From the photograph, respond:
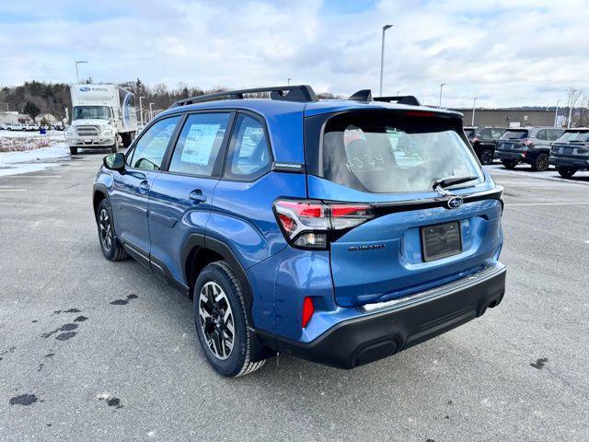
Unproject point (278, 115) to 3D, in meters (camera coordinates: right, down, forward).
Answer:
(-0.09, -0.61, 2.57)

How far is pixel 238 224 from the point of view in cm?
259

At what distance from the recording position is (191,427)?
2438 millimetres

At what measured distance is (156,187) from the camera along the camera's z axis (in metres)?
3.62

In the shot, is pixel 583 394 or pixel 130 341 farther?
pixel 130 341

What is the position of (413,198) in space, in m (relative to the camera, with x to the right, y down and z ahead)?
(0.66, -0.12, 2.43)

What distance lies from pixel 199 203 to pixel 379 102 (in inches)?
54.9

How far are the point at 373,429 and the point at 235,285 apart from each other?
3.68ft

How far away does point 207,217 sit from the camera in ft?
9.47

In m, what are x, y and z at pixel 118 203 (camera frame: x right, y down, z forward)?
(-1.83, -0.19, 4.59)

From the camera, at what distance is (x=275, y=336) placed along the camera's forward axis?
2.41m

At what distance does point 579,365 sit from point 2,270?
18.8 ft

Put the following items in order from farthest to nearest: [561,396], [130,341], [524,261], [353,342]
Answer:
1. [524,261]
2. [130,341]
3. [561,396]
4. [353,342]

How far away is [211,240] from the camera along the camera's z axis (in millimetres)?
2814

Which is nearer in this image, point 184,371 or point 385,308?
point 385,308

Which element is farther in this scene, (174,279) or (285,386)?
(174,279)

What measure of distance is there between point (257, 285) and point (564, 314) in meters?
3.03

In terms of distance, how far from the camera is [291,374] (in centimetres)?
297

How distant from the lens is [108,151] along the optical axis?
27547mm

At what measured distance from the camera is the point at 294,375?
2.96 metres

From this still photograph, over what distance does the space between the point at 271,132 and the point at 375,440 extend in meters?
1.78

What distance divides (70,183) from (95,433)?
1165 cm

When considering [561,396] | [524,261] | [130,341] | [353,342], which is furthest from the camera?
[524,261]
